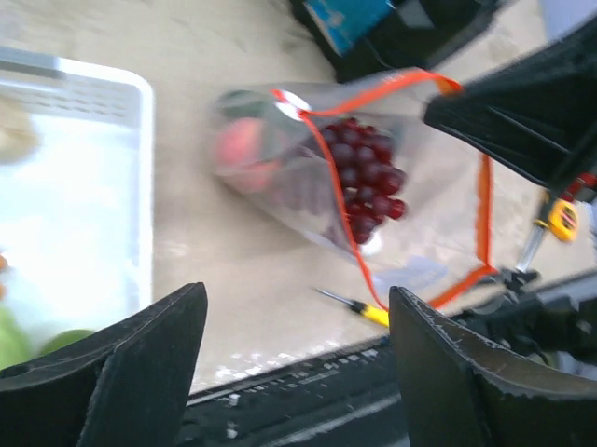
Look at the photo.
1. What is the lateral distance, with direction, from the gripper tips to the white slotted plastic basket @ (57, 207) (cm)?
Left: 22.5 cm.
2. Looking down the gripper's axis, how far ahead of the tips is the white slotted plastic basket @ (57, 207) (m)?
0.170 m.
